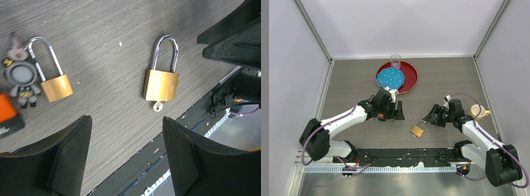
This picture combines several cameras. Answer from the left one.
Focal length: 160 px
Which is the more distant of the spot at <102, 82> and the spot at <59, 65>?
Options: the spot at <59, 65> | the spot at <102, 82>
the spot at <102, 82>
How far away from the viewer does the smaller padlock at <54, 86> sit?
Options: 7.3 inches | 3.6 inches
7.3 inches
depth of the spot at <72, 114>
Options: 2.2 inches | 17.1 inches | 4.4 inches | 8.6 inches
8.6 inches
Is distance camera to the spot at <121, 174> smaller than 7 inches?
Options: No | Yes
No
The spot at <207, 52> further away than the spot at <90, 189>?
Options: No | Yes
No
